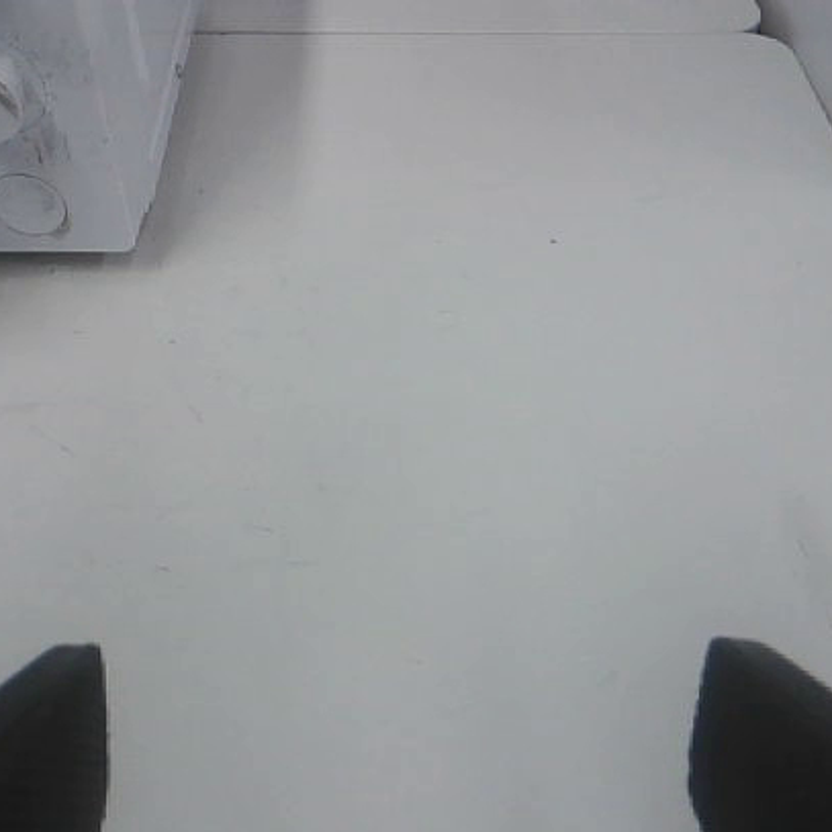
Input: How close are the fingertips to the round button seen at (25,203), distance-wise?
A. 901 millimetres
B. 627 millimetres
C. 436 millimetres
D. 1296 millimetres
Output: C
